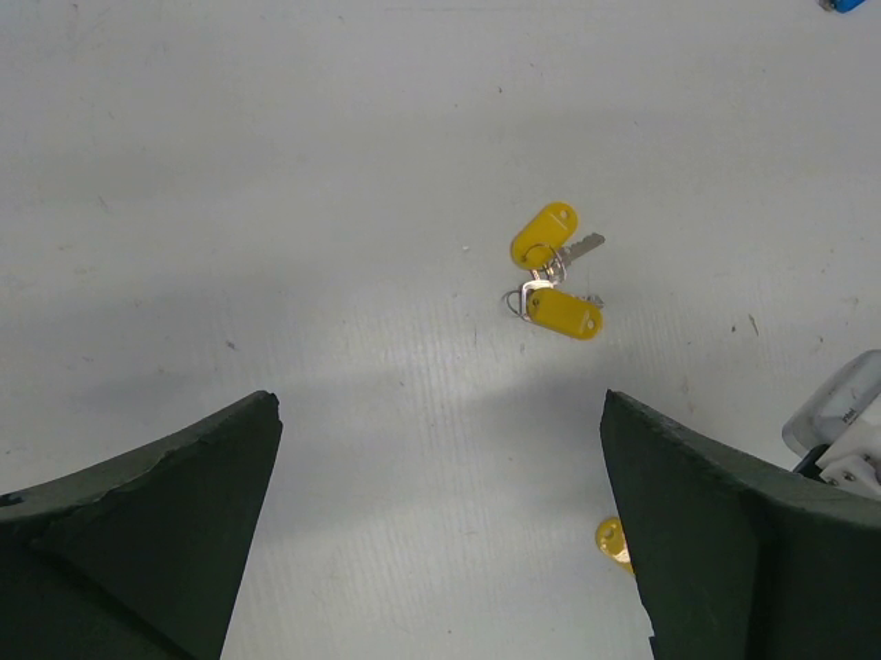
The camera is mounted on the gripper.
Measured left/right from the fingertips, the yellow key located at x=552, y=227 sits 6.3 centimeters to the right.
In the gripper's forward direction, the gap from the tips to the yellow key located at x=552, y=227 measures 16.9 centimeters.
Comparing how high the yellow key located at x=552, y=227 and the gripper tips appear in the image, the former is higher.
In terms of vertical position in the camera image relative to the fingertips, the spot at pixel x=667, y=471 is further down.
